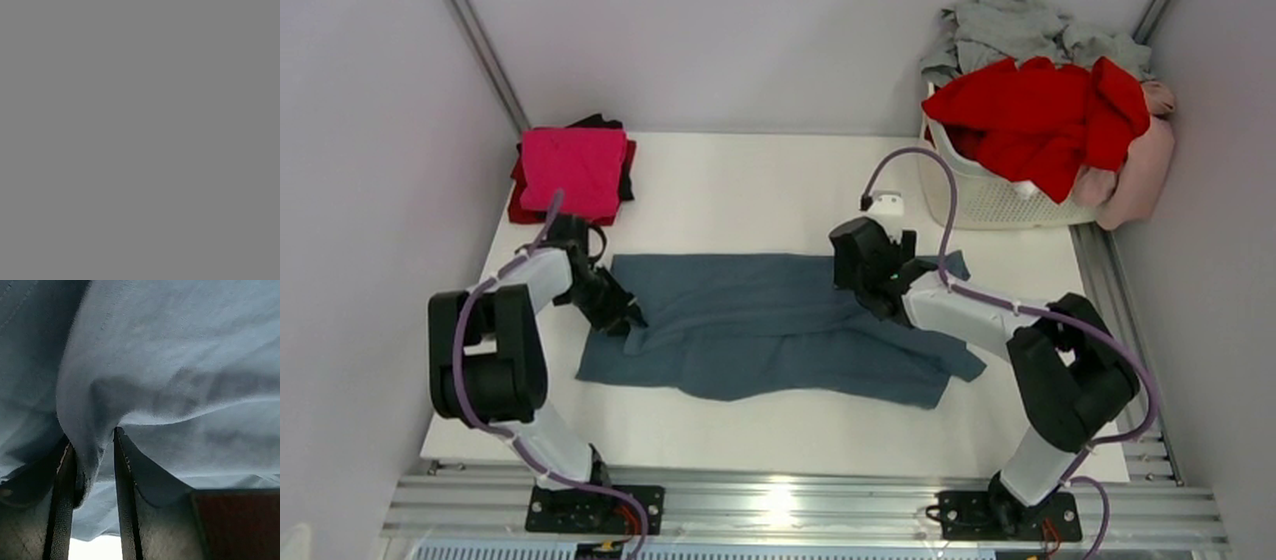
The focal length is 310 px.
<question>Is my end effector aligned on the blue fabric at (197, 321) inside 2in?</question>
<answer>no</answer>
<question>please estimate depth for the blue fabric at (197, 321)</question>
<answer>5.1in</answer>
